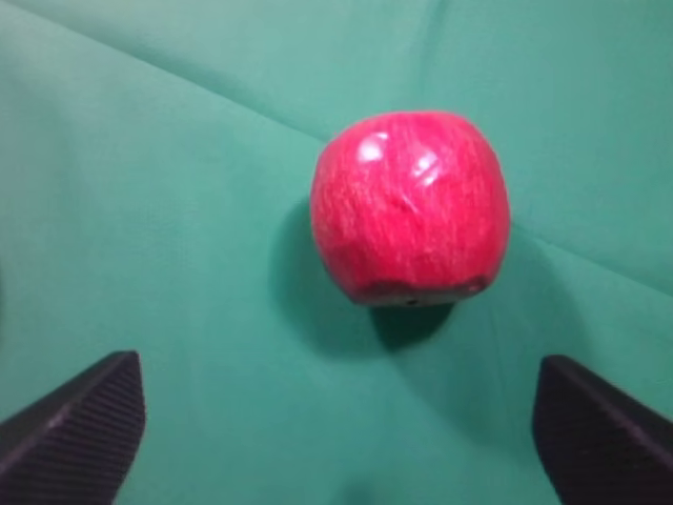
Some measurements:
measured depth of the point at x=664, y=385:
22.3 centimetres
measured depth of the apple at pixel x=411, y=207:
16.8 centimetres
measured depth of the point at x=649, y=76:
24.8 centimetres
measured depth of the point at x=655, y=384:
22.4 centimetres
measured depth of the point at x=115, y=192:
25.7 centimetres
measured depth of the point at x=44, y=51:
27.3 centimetres
